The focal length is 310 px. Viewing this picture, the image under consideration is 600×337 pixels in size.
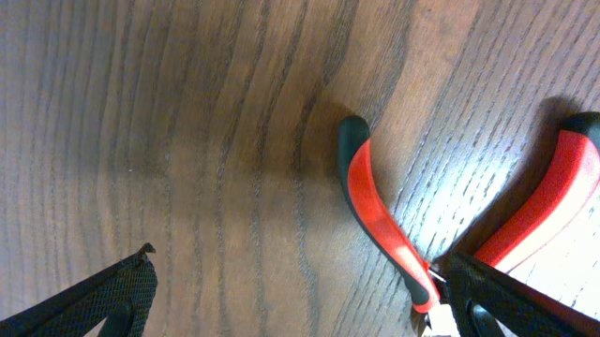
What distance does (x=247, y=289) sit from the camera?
0.141 metres

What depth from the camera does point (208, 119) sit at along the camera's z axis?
4.80 inches

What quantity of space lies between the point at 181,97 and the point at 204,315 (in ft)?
0.342

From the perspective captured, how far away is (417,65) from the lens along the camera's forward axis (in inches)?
4.21

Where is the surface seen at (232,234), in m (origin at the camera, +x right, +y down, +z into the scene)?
(-0.029, 0.030, 0.134)

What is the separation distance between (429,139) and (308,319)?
96 mm

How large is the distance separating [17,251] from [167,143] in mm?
105

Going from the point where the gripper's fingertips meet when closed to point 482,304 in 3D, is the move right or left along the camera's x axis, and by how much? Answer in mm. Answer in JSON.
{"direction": "right", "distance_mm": 47}

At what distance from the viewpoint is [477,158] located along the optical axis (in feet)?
0.369

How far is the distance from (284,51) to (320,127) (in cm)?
3.1

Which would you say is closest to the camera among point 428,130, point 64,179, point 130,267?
point 130,267

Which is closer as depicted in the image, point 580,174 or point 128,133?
point 580,174

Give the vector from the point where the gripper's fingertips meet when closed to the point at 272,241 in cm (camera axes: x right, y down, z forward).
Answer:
(-1.1, -0.3, 3.8)

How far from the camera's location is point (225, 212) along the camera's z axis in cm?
13.2

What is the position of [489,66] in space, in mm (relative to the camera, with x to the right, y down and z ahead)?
(66, -35, 104)

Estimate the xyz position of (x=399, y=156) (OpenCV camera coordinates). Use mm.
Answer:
(39, -4, 116)

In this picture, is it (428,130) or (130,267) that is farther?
(428,130)

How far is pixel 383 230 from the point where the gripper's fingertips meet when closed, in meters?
0.041

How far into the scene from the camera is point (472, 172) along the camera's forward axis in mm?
114

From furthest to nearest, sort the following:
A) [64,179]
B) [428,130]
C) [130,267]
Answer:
1. [64,179]
2. [428,130]
3. [130,267]

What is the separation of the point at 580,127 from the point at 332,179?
0.086 metres

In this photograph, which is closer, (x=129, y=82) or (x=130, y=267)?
(x=130, y=267)

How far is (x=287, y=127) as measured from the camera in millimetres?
119

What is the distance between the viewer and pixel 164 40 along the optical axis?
116 mm

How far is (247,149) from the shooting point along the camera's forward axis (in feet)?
0.404

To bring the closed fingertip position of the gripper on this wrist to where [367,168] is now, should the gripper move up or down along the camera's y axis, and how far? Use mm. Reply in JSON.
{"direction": "up", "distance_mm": 34}
